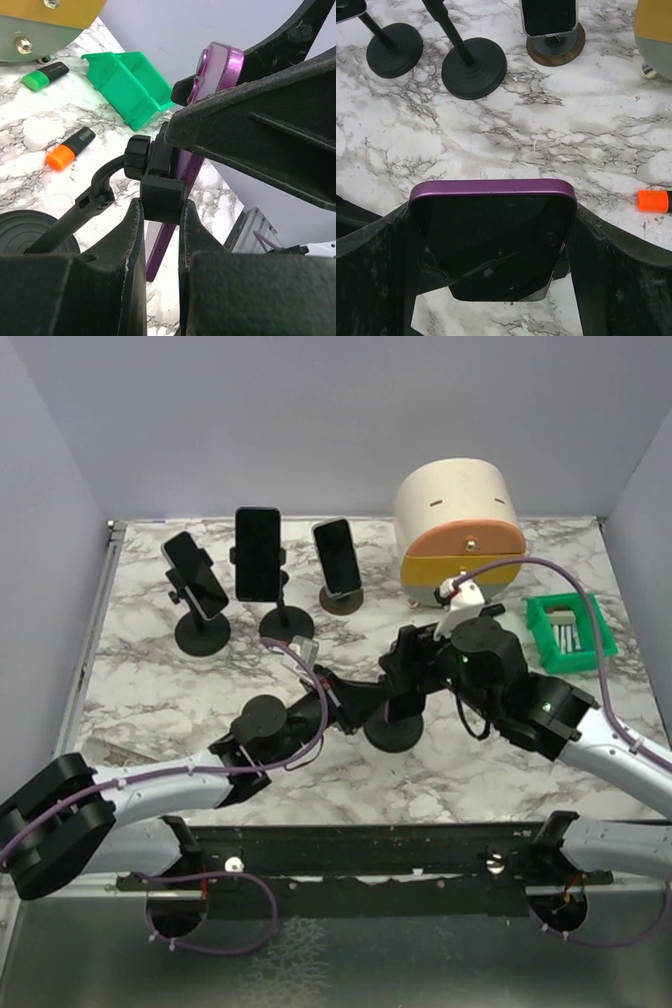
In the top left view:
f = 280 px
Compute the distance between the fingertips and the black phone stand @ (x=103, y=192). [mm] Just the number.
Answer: 60
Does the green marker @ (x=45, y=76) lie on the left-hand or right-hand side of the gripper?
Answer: left
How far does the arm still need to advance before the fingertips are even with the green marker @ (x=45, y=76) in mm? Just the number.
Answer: 311
